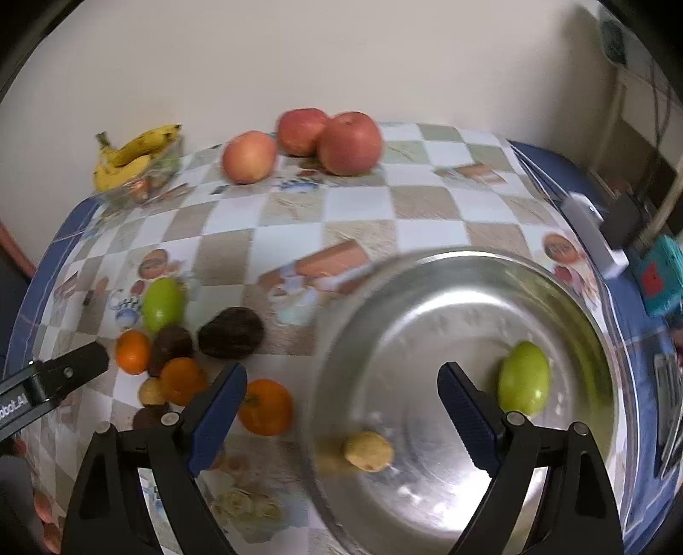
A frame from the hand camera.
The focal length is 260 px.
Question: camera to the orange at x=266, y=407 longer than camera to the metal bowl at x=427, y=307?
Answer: no

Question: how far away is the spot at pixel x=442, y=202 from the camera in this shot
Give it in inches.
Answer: roughly 9.4 inches

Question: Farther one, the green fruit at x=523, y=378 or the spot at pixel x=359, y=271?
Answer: the spot at pixel x=359, y=271

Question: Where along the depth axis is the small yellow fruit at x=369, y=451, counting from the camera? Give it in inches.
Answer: roughly 5.0 inches

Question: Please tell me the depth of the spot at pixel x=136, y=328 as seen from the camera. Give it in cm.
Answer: roughly 20.4 centimeters

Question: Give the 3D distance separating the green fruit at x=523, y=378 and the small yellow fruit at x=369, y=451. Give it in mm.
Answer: roughly 101 millimeters

